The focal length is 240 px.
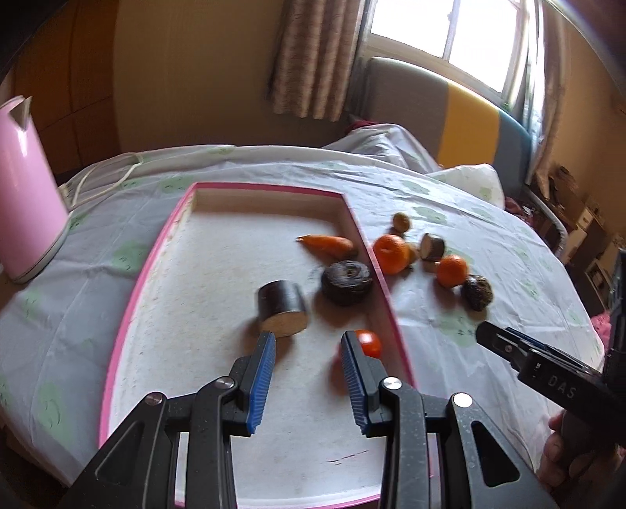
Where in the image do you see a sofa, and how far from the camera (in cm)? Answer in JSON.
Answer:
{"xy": [450, 113], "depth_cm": 80.0}

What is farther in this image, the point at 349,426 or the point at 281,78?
the point at 281,78

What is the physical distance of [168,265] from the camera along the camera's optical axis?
197 millimetres

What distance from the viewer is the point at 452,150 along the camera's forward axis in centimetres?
91.0

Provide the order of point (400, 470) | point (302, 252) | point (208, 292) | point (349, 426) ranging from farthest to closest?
point (302, 252)
point (208, 292)
point (349, 426)
point (400, 470)

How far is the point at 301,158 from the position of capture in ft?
1.303

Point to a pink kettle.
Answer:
(27, 192)

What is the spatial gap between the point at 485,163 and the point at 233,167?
51.02 inches

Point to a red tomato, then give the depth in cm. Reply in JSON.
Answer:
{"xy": [369, 342], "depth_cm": 15.5}

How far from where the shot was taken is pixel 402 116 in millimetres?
834

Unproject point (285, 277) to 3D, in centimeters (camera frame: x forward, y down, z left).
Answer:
(21.3, 0.4, 1.9)

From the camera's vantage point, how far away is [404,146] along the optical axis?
705 millimetres

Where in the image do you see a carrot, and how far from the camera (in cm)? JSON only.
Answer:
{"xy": [327, 245], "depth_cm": 23.6}

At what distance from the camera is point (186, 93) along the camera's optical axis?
90.7cm

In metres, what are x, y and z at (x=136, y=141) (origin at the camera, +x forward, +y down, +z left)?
(1.073, -0.838, 1.093)

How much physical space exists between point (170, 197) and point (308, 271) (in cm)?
21.8

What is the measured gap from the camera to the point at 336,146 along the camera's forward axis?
27.43 inches

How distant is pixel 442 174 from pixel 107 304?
79.9 centimetres

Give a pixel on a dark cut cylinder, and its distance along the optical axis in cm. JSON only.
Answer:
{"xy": [281, 307], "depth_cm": 15.1}

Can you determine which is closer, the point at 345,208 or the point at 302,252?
the point at 302,252

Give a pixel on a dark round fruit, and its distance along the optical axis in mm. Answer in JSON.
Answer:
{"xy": [346, 282], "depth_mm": 191}

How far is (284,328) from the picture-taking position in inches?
6.34

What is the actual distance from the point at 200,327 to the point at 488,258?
0.400 meters
